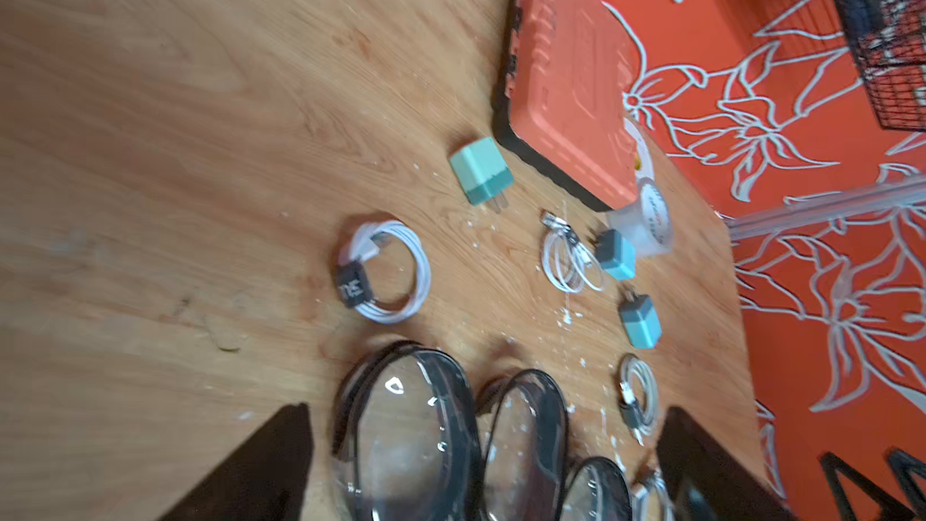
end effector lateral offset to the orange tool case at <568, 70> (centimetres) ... 8.0 to the right
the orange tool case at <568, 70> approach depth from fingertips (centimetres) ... 34.3
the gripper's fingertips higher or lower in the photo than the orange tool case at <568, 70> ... lower
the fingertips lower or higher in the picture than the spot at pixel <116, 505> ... higher
